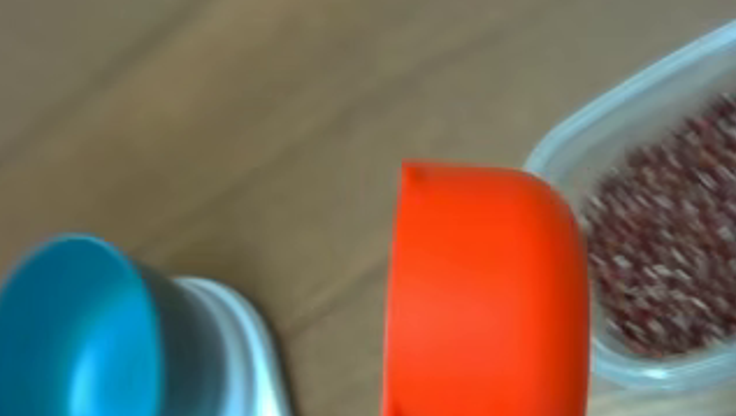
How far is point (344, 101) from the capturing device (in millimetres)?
479

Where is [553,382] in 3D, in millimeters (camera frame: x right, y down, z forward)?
(24, 22, 94)

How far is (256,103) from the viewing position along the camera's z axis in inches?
20.55

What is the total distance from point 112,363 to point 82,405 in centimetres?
3.4

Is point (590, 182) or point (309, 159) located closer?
point (590, 182)

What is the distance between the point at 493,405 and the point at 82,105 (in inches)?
23.88

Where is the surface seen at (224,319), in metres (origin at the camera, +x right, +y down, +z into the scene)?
(-0.083, 0.065, 0.436)

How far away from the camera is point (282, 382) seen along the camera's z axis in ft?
1.417

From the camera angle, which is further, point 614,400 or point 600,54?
point 600,54

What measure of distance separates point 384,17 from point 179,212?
0.639 feet

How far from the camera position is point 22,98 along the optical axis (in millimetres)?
635

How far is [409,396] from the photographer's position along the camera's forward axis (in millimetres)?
92

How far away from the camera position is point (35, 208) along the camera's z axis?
635 mm

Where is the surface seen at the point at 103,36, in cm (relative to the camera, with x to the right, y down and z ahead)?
(-20.2, -13.0, 59.9)

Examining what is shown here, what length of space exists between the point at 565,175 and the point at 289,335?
20.7cm

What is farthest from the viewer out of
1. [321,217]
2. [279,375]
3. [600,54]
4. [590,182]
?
[321,217]

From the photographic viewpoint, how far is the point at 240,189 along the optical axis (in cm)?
50.9

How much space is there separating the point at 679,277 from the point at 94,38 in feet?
1.560

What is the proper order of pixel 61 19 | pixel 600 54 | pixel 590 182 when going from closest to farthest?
pixel 590 182, pixel 600 54, pixel 61 19

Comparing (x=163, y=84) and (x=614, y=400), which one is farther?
(x=163, y=84)

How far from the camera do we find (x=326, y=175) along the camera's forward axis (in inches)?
18.53

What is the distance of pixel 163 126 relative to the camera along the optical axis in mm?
571

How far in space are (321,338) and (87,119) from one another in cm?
31.0
